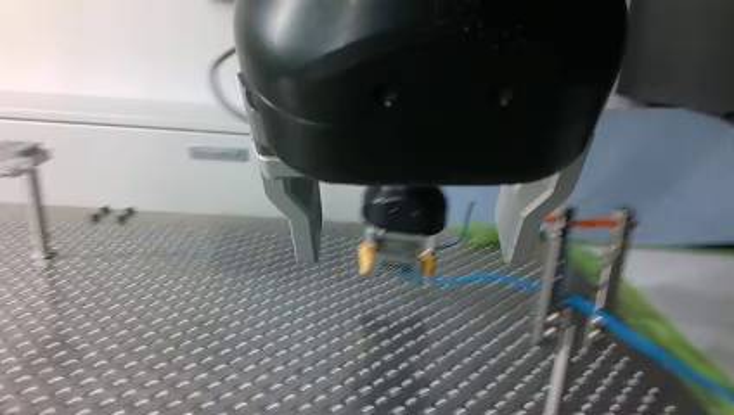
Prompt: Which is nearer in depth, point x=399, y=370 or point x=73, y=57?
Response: Point x=399, y=370.

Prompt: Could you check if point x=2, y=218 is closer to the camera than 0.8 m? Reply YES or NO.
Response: YES.

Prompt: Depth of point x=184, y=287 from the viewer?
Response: Roughly 0.475 m.

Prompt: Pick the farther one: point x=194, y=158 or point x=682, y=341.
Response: Point x=194, y=158.

